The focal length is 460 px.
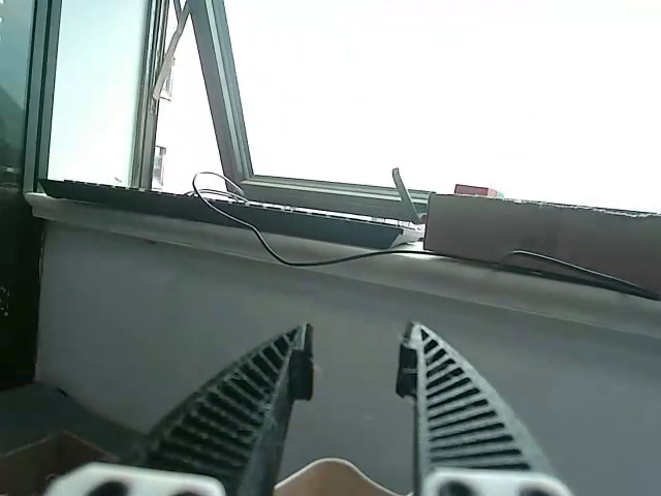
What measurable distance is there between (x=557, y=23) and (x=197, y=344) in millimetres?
629

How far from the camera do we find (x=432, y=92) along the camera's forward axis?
741 mm

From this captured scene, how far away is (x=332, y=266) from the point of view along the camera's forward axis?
16.06 inches

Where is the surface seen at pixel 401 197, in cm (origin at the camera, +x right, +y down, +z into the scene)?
(9.2, -7.9, 73.2)

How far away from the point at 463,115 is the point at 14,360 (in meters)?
0.743

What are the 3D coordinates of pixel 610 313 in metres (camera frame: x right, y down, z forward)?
(0.186, 0.045, 0.324)

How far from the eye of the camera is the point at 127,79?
0.715 metres

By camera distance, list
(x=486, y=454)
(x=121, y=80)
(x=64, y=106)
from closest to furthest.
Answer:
1. (x=486, y=454)
2. (x=64, y=106)
3. (x=121, y=80)

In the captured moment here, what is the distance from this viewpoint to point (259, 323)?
502mm

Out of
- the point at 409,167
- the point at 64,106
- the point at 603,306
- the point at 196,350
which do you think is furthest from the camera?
the point at 409,167

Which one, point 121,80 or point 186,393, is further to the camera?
point 121,80

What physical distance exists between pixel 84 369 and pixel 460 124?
0.656 m

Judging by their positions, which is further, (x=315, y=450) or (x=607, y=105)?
(x=607, y=105)

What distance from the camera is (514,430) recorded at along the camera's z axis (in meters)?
0.086

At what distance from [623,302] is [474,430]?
285mm

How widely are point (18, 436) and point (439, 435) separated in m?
0.621

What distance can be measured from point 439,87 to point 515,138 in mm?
143

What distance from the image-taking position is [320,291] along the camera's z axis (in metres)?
0.468

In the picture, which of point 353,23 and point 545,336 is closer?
point 545,336

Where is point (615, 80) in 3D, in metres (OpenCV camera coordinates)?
(0.371, -0.229, 0.635)

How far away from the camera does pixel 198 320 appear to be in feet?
1.764

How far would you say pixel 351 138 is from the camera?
83.1 cm

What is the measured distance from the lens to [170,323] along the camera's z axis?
0.557 meters
